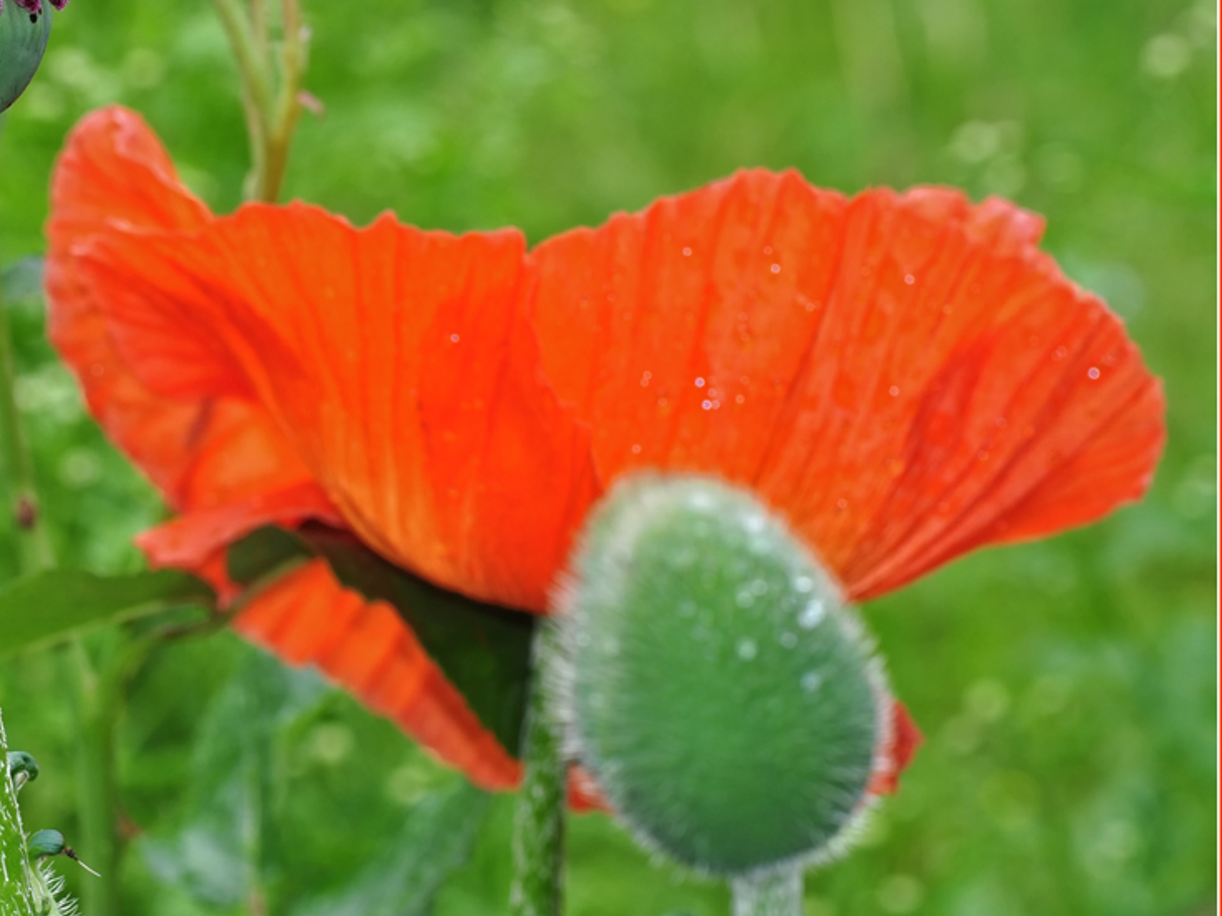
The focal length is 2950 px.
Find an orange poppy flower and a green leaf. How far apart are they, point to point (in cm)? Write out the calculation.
Orange poppy flower: pixel (577, 389), depth ≈ 29.9 cm
Green leaf: pixel (30, 619), depth ≈ 32.8 cm
Offset in the image plane ≈ 6.4 cm
Depth offset = 32.8 − 29.9 = 2.9 cm
Distance = √(offset in the image plane² + depth offset²) = √(6.4² + 2.9²) = 7.0 cm
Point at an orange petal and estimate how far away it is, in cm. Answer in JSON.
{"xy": [852, 366], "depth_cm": 29.7}
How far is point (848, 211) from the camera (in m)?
0.300
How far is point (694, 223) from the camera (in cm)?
29.9
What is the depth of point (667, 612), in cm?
23.4
